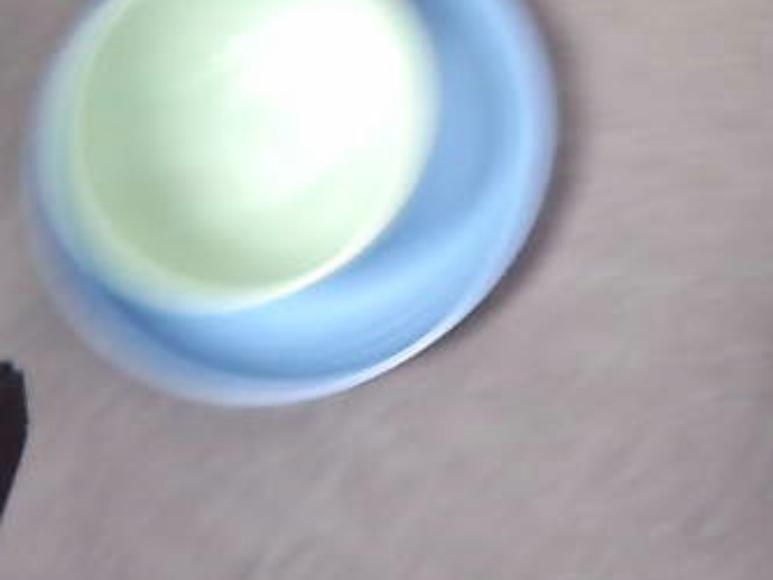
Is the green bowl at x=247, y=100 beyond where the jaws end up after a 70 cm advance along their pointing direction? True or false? false
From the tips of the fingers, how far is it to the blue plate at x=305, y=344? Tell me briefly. The gap between the jaw tips and the blue plate at x=305, y=344 is about 26.5 cm.
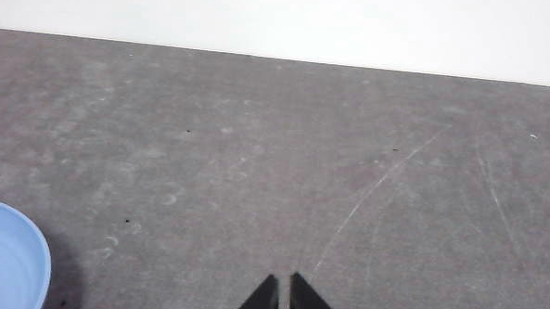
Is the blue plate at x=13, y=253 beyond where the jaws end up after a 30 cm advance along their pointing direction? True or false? false
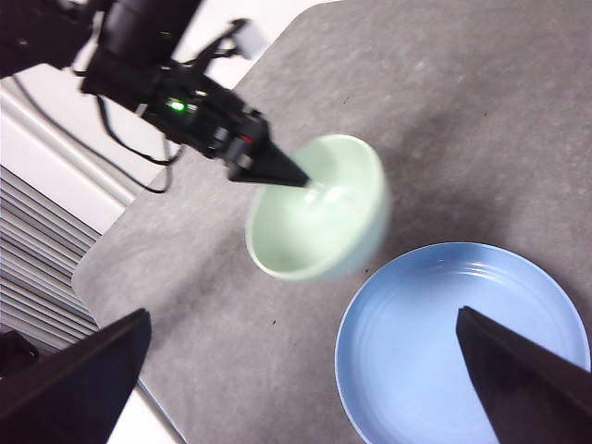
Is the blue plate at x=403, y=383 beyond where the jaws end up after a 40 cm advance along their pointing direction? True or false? false
